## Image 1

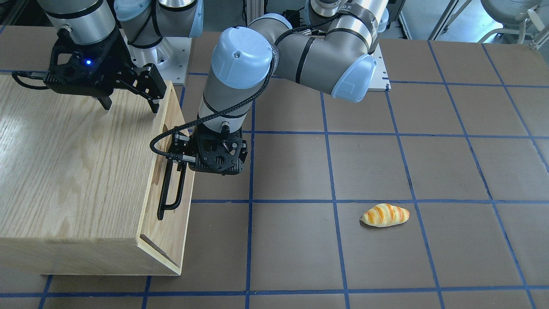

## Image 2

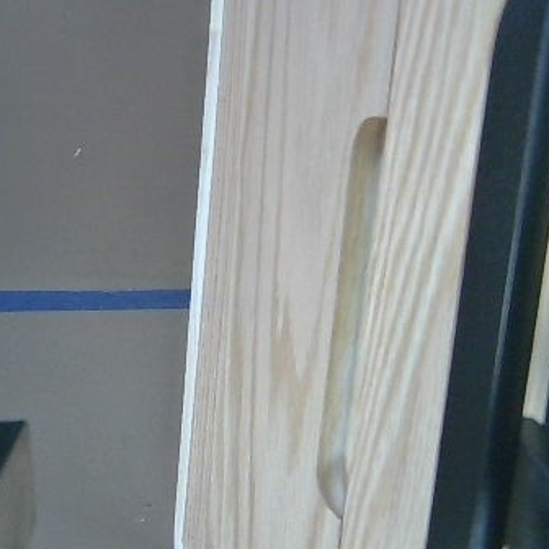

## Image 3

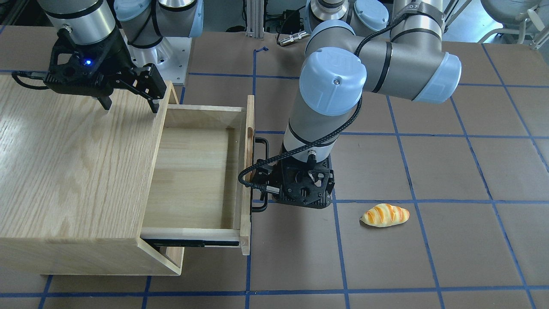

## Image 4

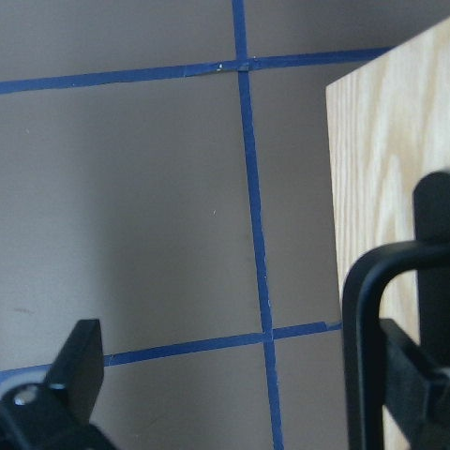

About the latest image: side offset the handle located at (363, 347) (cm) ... right: 4.2
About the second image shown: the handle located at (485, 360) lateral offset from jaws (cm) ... right: 3.6
